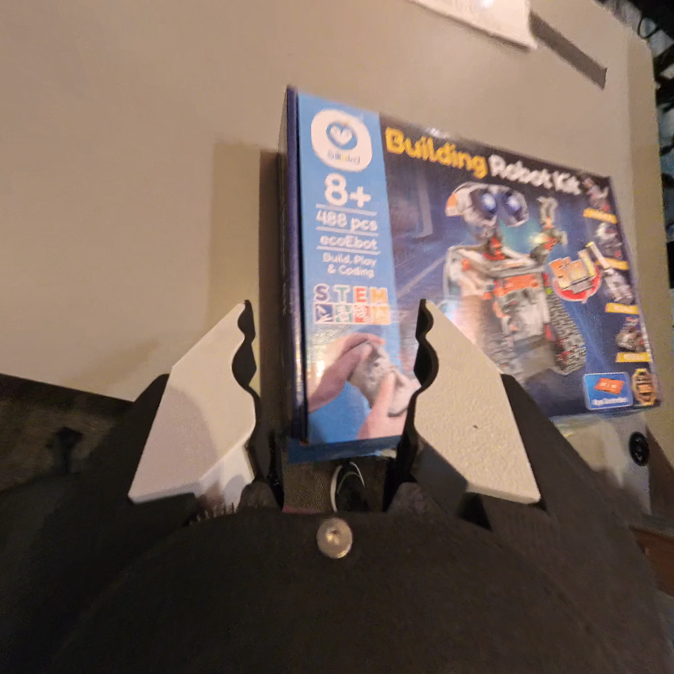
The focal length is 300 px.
Roughly how far is the point at <165, 413> from the point at <89, 247> in the actual scene? Don't use digits. eighteen centimetres
Compute the norm of the vector from the point at <256, 206> to the point at <394, 260>. Don't use digits. twelve centimetres
Is the distance from the camera to the point at <11, 6> smaller than the distance from the camera to the point at <165, 413>? no
Tell me: the point at <68, 307> or the point at <256, 206>, which is nearer the camera? the point at <68, 307>
Find the distance between the point at <68, 307> and the point at <11, 6>. Don't use digits. twenty-one centimetres
